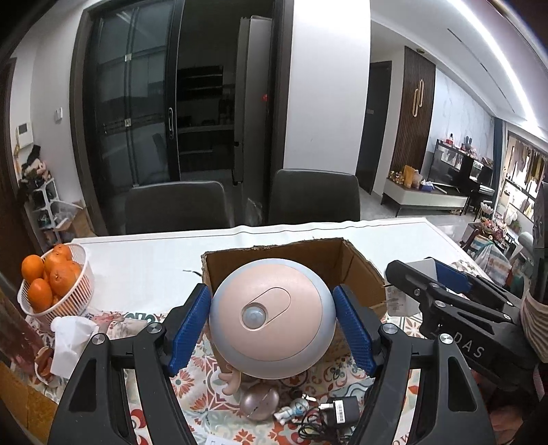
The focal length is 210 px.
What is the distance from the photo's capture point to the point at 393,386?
0.044 m

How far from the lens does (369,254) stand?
0.553m

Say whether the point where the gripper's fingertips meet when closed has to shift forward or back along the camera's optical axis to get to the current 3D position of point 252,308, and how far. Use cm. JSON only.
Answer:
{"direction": "back", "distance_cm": 3.1}

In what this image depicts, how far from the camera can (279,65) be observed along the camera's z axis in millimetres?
1014

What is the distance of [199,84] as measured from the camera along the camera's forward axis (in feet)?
8.050

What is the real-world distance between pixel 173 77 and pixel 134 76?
30.9 cm

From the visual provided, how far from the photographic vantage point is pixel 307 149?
4.438 feet

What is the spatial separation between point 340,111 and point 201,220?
1.213m

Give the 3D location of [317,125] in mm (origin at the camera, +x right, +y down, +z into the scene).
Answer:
(308, -726, 1265)

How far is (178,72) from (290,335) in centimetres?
355.6

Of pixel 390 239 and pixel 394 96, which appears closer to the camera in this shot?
pixel 390 239

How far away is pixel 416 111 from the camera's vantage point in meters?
1.900

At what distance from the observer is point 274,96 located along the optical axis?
119.5cm

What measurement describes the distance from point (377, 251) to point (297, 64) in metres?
1.197

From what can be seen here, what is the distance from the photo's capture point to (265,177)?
1.639m

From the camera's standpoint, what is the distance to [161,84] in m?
0.984

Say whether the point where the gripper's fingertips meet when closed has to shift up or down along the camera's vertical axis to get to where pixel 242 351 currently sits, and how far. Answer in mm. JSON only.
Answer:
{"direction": "down", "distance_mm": 23}

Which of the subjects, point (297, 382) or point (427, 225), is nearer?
point (297, 382)

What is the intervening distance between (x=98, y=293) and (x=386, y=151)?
3.134m

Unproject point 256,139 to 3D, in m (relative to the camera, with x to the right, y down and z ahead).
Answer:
(-0.114, -0.697, 1.456)

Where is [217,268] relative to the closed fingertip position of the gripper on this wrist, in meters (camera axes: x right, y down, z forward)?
(-0.079, 0.018, 0.168)

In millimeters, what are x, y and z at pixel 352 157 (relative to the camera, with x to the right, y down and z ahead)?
(621, -574, 1453)

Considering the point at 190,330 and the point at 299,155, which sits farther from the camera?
the point at 299,155

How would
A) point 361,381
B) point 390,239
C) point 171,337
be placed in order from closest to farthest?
point 171,337 → point 361,381 → point 390,239

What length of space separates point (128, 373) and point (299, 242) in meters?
0.362

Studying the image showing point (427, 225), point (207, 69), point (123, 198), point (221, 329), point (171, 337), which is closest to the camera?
point (171, 337)

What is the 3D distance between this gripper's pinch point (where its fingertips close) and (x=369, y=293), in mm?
219
